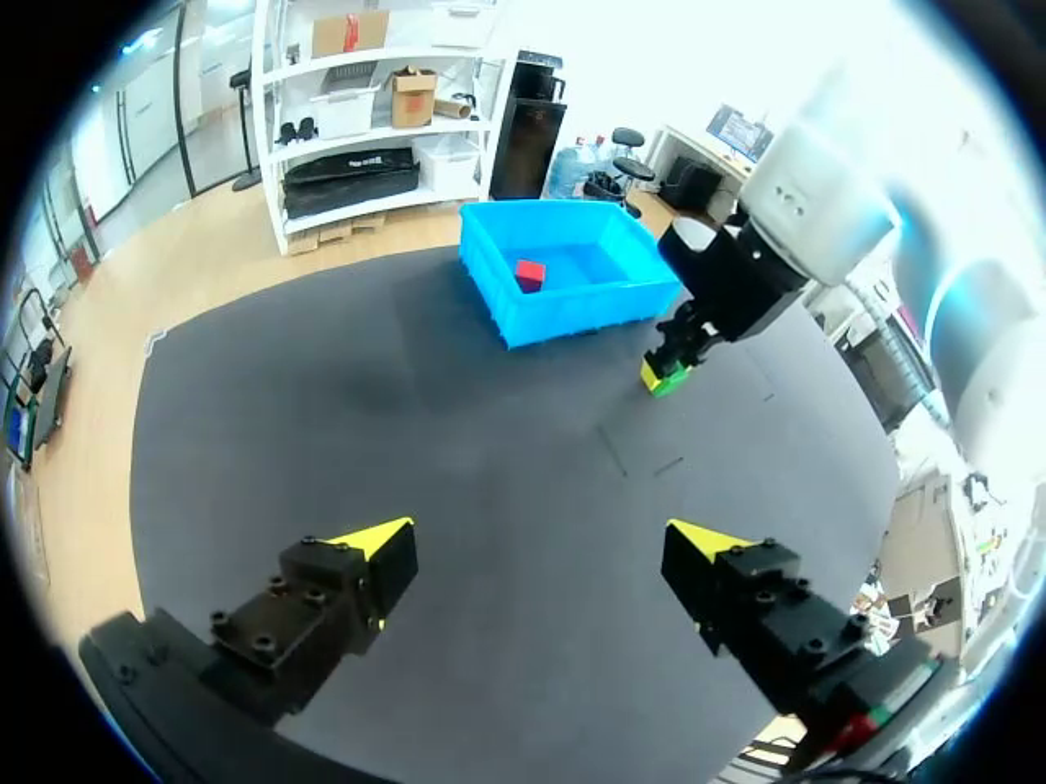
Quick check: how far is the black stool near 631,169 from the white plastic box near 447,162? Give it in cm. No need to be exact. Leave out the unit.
117

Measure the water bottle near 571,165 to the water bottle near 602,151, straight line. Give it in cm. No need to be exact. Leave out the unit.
33

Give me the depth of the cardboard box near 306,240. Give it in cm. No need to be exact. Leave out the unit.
128

